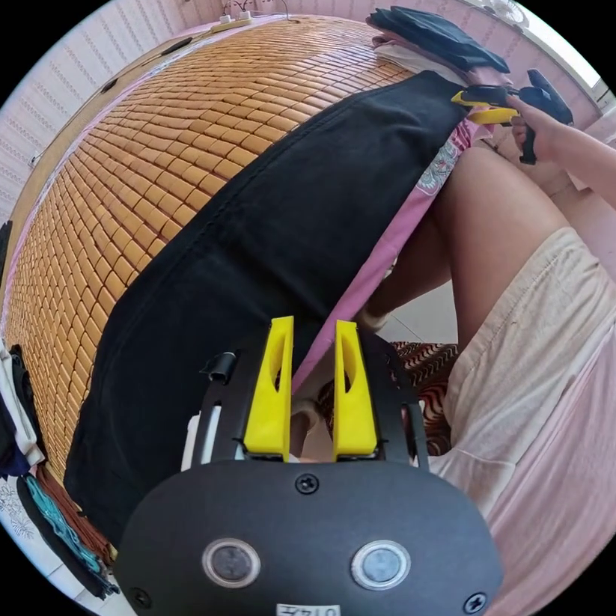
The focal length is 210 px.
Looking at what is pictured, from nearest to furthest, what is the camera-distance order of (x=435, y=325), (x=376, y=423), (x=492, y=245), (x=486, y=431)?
1. (x=376, y=423)
2. (x=486, y=431)
3. (x=492, y=245)
4. (x=435, y=325)

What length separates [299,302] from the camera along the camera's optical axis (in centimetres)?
18.4

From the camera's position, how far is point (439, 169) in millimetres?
221

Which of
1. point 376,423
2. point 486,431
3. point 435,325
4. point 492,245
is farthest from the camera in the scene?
point 435,325

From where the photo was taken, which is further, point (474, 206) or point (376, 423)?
point (474, 206)

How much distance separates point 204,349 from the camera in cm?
17.4

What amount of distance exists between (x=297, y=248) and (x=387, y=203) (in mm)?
107

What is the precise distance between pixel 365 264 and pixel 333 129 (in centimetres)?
15.8

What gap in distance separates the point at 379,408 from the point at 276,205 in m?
0.183

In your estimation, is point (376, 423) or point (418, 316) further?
point (418, 316)

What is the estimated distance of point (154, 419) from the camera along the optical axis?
166mm

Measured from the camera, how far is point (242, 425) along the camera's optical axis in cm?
6.3

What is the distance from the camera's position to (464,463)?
0.116 m

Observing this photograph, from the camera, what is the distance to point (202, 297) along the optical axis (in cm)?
17.7

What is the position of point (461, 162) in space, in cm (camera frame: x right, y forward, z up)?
(23.1, 22.5, 22.7)

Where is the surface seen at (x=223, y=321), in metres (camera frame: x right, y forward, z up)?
(-0.074, 0.176, -0.011)

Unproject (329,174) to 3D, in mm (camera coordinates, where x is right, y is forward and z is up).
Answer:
(21, 185, 132)

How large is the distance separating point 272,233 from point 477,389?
23.2 cm

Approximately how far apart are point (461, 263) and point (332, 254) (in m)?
0.171

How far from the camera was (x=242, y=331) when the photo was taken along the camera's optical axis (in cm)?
17.6

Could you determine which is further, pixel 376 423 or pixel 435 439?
pixel 435 439

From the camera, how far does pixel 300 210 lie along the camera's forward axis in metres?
0.183

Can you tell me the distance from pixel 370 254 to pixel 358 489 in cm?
20.0
